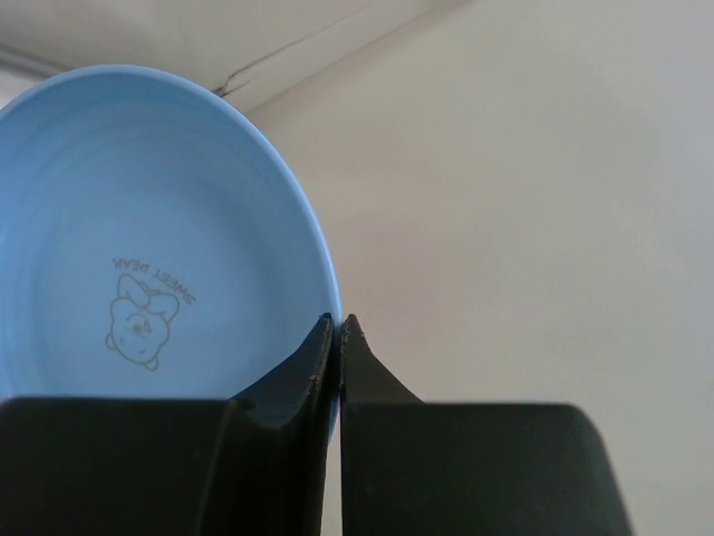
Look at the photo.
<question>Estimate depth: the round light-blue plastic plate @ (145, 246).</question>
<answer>7.3 inches.</answer>
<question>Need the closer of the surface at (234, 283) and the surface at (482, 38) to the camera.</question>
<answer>The surface at (234, 283).</answer>
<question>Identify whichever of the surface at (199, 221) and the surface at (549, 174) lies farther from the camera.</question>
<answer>The surface at (549, 174).</answer>
